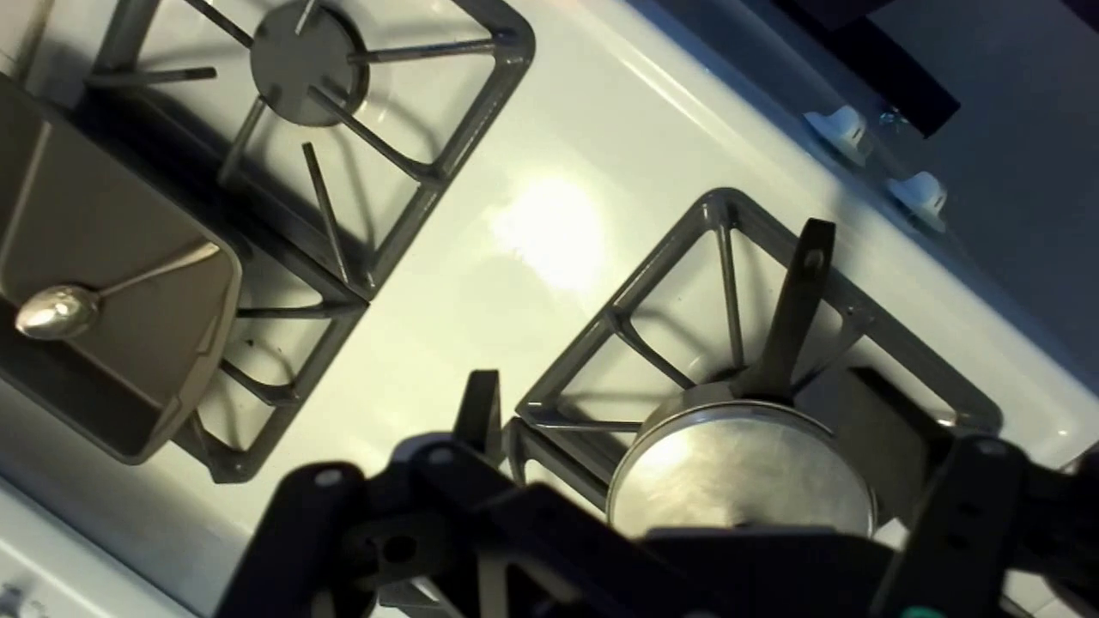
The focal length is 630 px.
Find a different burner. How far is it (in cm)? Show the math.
Location: (303, 44)
Edge pixels: (251, 63), (352, 63)
Apparent size = 352 − 251 = 101 px
Physical size ≈ 7.5 cm
Distance = focal length × physical size / apparent size = 630 × 7.5 / 101 = 46.8 cm
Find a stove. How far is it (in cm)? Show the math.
Location: (341, 104)
Edge pixels: (94, 66), (395, 266)
Apparent size = √((395 − 94)² + (266 − 66)²) = 361 px
Physical size ≈ 26.7 cm
Distance = focal length × physical size / apparent size = 630 × 26.7 / 361 = 46.6 cm
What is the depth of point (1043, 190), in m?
1.15
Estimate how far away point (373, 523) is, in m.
0.11
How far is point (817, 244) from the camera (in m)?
0.34
